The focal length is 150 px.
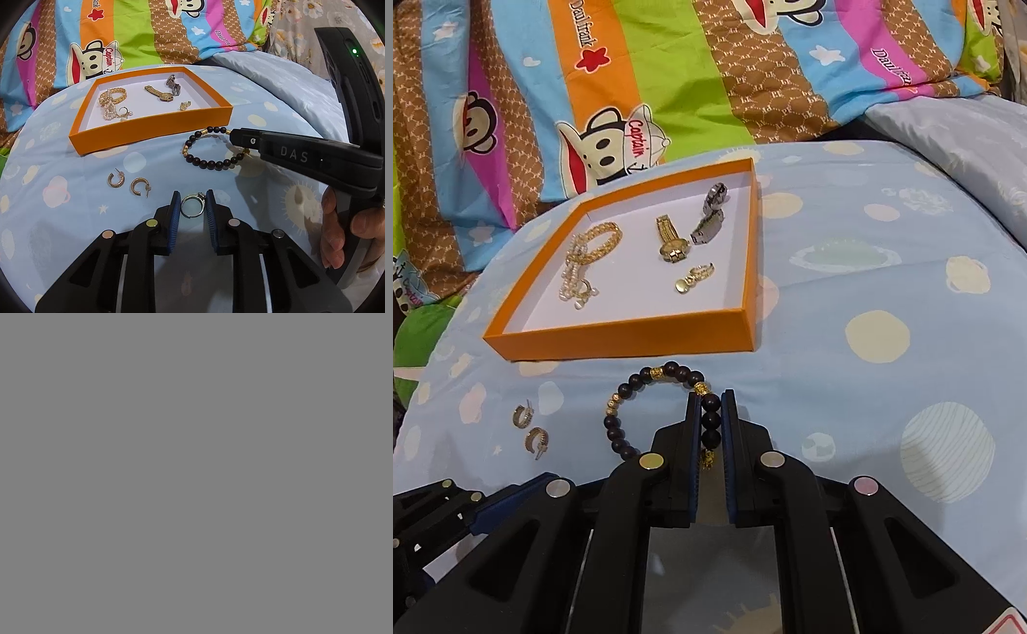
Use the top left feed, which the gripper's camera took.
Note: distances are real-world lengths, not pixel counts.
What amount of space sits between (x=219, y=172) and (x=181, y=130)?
0.070 m

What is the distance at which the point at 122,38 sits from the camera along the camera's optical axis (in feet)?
1.162

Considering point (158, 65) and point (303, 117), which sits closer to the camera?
point (303, 117)

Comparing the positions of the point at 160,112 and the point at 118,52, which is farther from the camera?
the point at 118,52

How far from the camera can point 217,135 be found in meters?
0.189

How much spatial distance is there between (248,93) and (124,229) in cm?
34.1

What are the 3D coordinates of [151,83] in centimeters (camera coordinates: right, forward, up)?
(-9.1, 28.9, 16.1)

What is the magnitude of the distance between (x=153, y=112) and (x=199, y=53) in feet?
1.312

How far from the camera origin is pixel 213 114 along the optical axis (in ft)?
0.592

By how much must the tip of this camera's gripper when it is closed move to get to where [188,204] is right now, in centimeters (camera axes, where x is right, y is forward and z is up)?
(-0.4, -0.5, -0.8)

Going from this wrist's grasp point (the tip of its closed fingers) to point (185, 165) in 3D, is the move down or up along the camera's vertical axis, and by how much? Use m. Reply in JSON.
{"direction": "up", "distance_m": 0.025}

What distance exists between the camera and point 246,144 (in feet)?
0.452

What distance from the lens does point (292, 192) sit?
0.462 ft

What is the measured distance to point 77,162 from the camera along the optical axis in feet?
0.459

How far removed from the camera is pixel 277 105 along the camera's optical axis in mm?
289

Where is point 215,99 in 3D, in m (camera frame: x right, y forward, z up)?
(0.036, 0.219, 0.089)

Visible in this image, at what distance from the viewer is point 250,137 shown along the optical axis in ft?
0.432

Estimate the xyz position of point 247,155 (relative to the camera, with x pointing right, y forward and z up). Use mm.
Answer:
(66, 170, 1)

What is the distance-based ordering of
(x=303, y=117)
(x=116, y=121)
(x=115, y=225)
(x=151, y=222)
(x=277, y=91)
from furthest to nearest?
(x=277, y=91) > (x=303, y=117) > (x=116, y=121) > (x=115, y=225) > (x=151, y=222)

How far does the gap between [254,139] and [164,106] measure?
6.19 inches

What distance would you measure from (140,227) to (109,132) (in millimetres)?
116

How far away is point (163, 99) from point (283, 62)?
0.903 meters

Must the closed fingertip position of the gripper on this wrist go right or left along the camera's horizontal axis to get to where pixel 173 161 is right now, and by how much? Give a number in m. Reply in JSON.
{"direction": "left", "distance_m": 0.020}

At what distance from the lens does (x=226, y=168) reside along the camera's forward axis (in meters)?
0.156

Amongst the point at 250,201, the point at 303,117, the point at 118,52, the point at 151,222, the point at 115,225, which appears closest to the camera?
the point at 151,222

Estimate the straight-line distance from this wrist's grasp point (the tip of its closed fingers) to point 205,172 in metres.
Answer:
0.030

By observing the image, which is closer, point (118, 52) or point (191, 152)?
point (191, 152)
